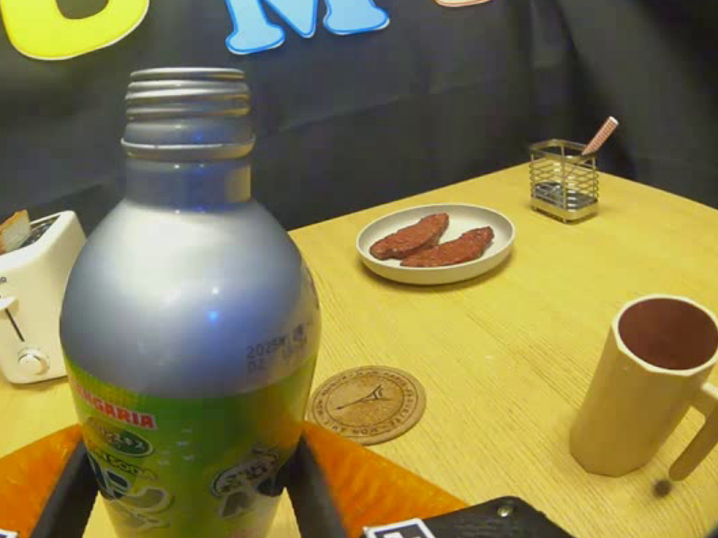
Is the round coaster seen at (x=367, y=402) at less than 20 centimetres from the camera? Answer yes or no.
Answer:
No
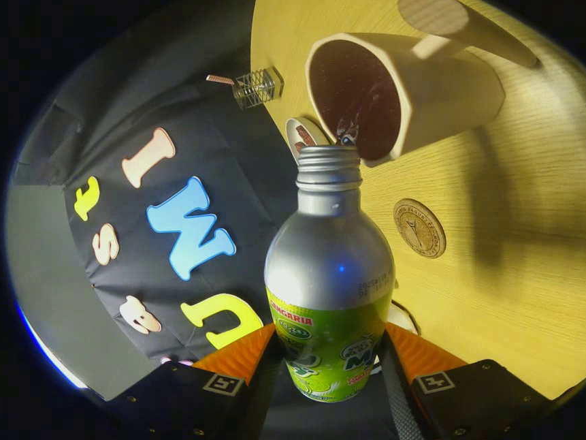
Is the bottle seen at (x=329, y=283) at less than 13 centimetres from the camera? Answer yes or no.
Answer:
Yes
